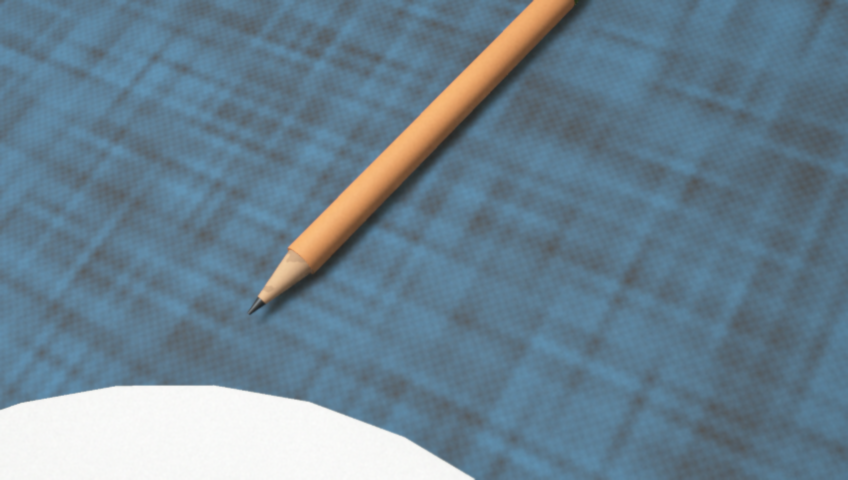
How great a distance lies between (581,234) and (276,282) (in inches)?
2.82

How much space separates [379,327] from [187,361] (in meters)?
0.046

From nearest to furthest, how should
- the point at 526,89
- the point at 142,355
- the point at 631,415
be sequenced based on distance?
the point at 631,415, the point at 142,355, the point at 526,89

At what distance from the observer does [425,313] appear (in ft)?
0.736

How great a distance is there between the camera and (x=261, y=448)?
0.200m

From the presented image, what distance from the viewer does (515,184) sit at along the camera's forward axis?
23.8 cm

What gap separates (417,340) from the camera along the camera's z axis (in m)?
0.221

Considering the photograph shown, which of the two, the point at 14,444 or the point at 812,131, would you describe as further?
the point at 812,131

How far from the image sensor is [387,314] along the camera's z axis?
22.6 centimetres

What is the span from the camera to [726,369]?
20.6cm

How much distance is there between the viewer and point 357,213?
0.233 metres

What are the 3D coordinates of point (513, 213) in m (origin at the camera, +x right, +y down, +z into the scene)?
(0.021, -0.006, 0.234)

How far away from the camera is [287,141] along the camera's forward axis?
25.7 cm

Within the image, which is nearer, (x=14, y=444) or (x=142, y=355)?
(x=14, y=444)

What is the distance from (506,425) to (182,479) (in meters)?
0.068

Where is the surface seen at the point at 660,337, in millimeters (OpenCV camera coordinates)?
(51, 21, 212)

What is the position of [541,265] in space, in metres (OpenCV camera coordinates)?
(0.027, 0.006, 0.226)

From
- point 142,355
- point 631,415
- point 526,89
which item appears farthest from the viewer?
point 526,89

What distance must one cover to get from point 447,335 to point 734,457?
66 mm

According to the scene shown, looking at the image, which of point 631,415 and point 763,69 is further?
point 763,69

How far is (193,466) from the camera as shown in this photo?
0.201 m

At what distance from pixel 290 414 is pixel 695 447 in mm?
83

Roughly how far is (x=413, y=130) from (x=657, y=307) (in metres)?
0.073
